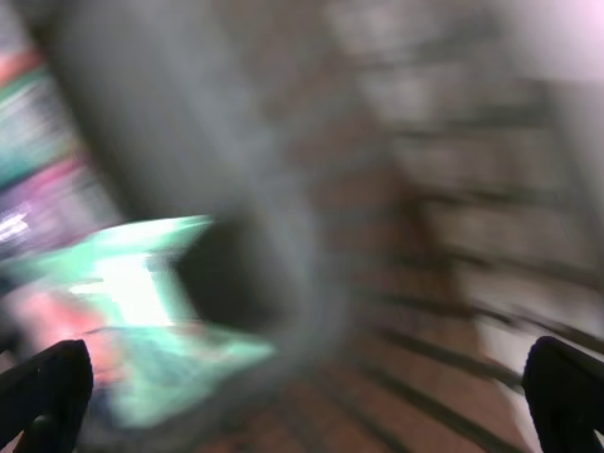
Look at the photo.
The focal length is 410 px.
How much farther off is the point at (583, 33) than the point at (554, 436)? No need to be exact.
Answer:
Around 7 in, I think.
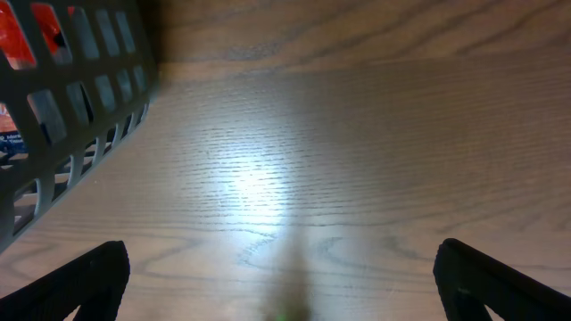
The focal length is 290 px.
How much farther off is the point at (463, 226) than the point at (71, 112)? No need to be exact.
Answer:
Around 6 in, I think.
